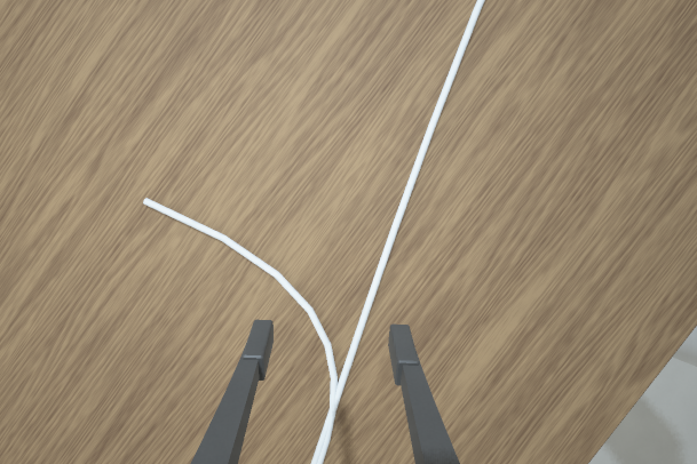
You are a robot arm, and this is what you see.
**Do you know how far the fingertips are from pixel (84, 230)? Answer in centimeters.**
Around 25.3 centimeters, I'd say.

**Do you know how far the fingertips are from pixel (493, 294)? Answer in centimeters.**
Around 18.4 centimeters, I'd say.

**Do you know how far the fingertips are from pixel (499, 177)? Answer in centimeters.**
Around 20.0 centimeters, I'd say.

